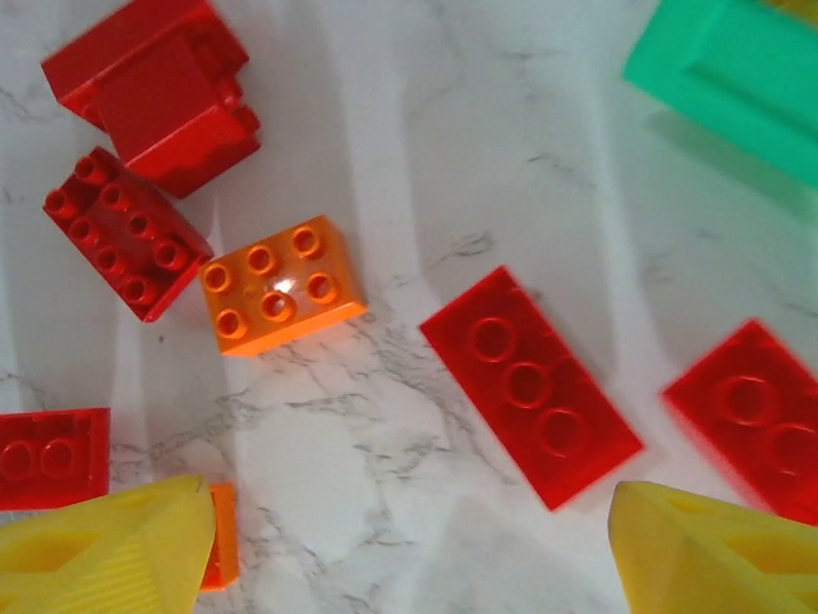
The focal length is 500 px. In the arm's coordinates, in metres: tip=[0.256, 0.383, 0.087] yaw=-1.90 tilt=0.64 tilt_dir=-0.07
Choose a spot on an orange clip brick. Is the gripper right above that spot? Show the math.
Orange clip brick: at (288, 287)
Spot straight below the gripper: (455, 462)
Offset right in the picture ≈ -0.050 m
Offset up in the picture ≈ 0.056 m
Picture right, in the arm's axes = (cos(yaw), sin(yaw)) = (cos(-1.90), sin(-1.90)) = (-0.323, -0.946)
Picture up, in the arm's axes = (-sin(yaw), cos(yaw)) = (0.946, -0.323)
Move = offset right · picture right + offset up · picture up = -0.050 · (-0.323, -0.946) + 0.056 · (0.946, -0.323) = (0.069, 0.029) m
Goal = tip + move = (0.256, 0.383) + (0.069, 0.029) = (0.325, 0.412) m
Length of the move = √(0.069² + 0.029²) = 0.075 m
Lined up (within 0.02 m)? 0.075 ≥ 0.02, so no
